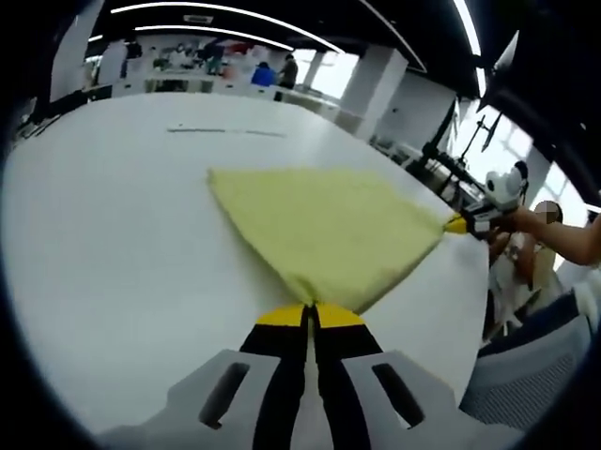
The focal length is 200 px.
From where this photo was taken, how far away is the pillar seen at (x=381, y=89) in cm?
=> Close to 315 cm.
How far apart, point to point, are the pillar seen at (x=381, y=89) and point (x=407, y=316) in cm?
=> 428 cm
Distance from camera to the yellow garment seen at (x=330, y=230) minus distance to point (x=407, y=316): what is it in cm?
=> About 5 cm further away.
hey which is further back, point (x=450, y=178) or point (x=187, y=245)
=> Point (x=450, y=178) lies farther out.
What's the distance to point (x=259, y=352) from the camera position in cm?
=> Roughly 6 cm.
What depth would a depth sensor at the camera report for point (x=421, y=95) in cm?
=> Estimated at 334 cm.
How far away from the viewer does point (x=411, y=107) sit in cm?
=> 356 cm or so.
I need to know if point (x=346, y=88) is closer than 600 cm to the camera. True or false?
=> true
